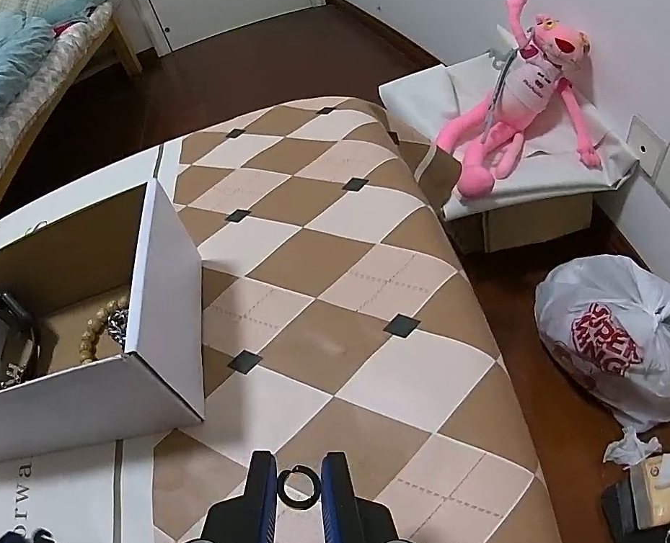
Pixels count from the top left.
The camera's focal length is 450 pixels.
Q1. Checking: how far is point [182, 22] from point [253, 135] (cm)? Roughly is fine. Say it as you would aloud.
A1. Two hundred sixteen centimetres

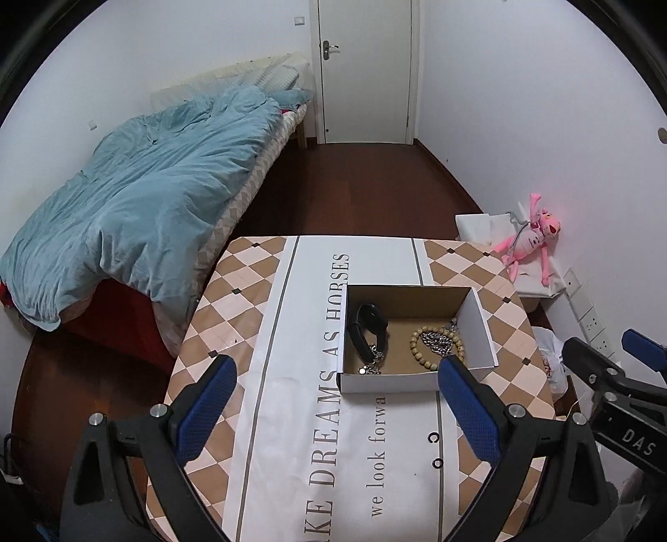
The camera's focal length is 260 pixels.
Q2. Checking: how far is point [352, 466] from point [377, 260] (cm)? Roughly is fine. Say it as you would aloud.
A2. Thirty-three centimetres

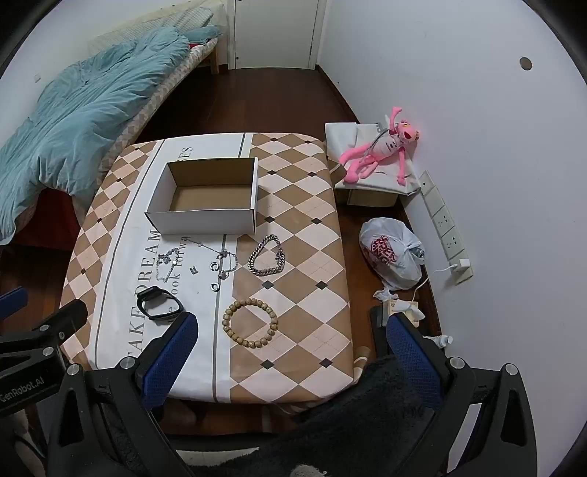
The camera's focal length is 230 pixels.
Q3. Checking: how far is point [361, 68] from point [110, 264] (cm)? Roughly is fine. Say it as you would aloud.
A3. One hundred fifty-seven centimetres

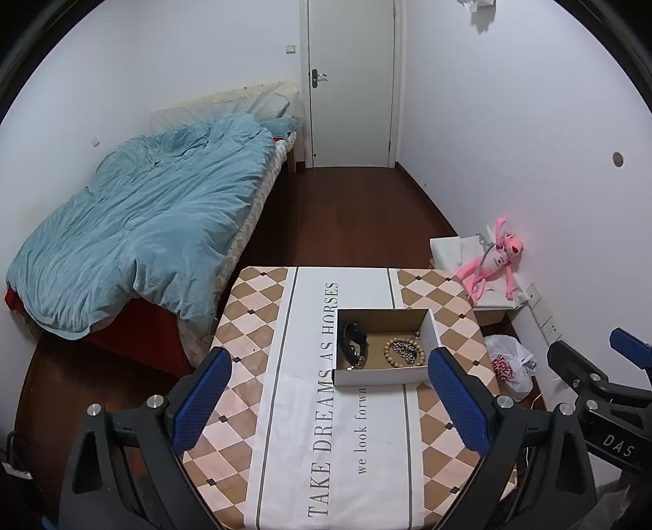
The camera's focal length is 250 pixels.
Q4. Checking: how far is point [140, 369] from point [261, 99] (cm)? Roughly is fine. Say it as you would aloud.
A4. Two hundred twenty centimetres

